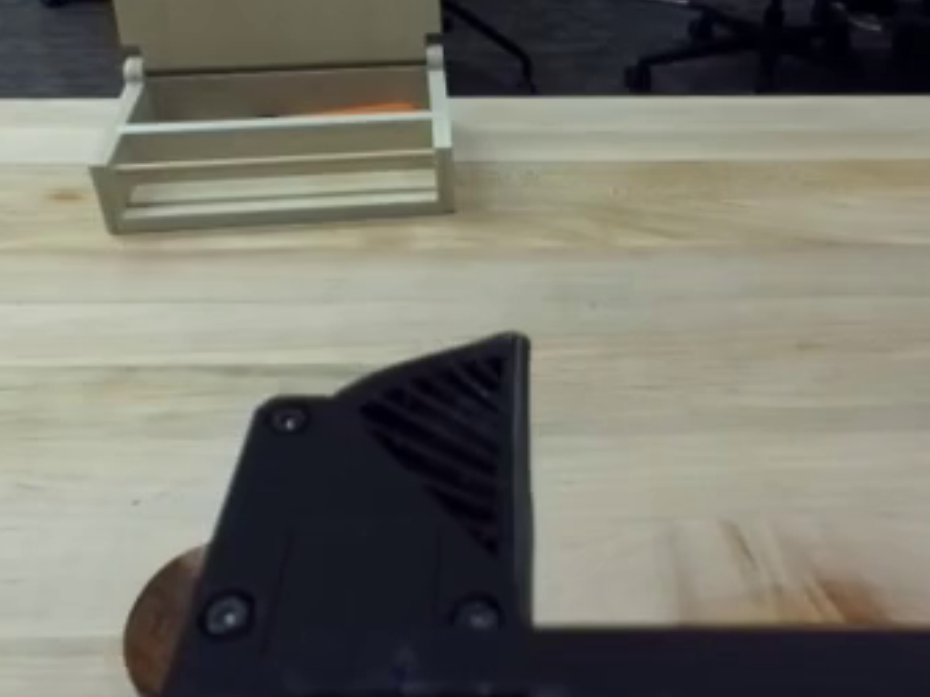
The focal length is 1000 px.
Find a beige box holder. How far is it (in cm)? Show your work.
Pixel: (283, 124)
Opposite edges: (132, 53), (435, 45)
Span in the image = √((435 - 132)² + (53 - 45)²) = 303 px
Physical span ≈ 18.3 cm
Distance = focal length × physical span / span in the image = 1000 × 18.3 / 303 = 60.4 cm
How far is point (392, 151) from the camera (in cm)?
56.8
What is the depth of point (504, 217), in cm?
55.2
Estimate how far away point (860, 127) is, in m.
0.643
